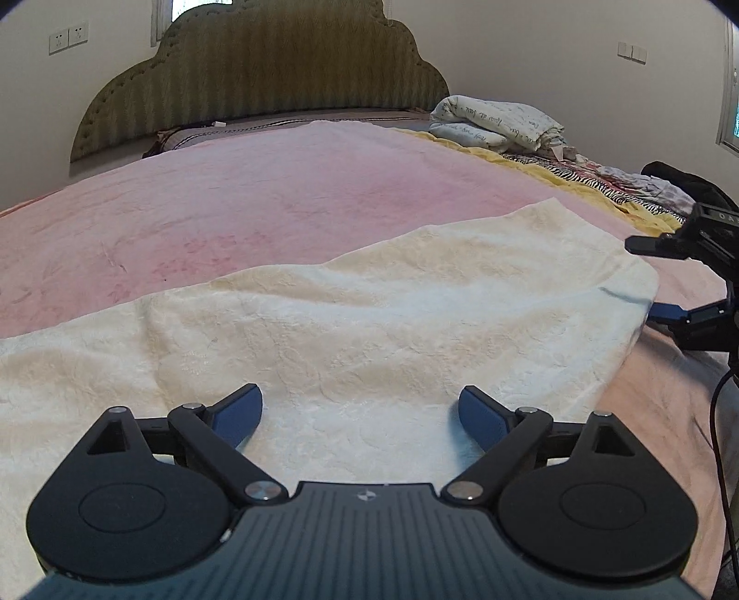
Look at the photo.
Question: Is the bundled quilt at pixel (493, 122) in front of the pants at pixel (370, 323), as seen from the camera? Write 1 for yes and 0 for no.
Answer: 0

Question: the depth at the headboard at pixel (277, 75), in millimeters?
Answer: 1232 millimeters.

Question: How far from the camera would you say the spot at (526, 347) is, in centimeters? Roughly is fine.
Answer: 17 centimeters.

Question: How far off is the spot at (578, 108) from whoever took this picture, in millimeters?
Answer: 1406 millimeters.

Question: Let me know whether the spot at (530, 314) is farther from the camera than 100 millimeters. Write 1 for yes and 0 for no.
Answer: 1

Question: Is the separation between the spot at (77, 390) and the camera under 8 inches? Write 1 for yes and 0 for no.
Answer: 1

